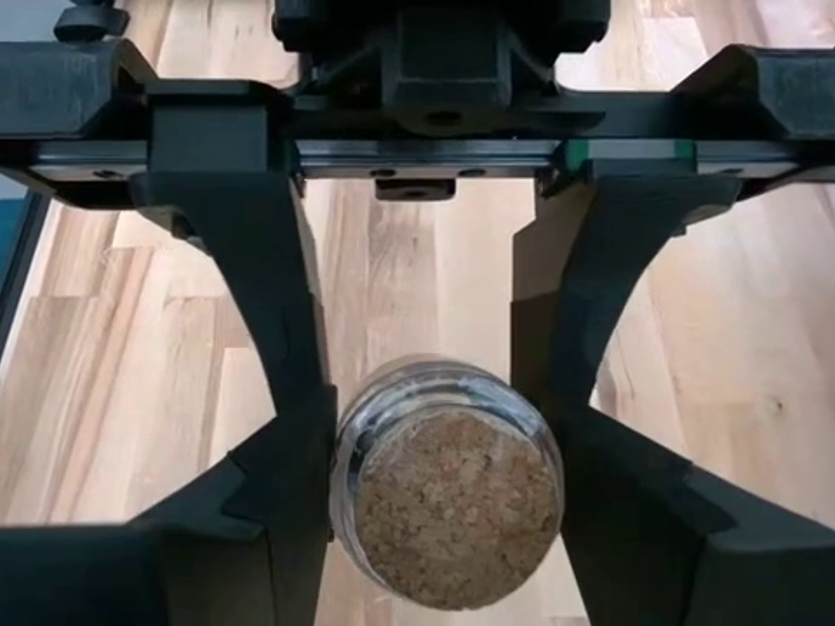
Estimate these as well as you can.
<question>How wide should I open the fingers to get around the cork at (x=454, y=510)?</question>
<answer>1.2 inches</answer>
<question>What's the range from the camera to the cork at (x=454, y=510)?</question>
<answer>3.3 inches</answer>
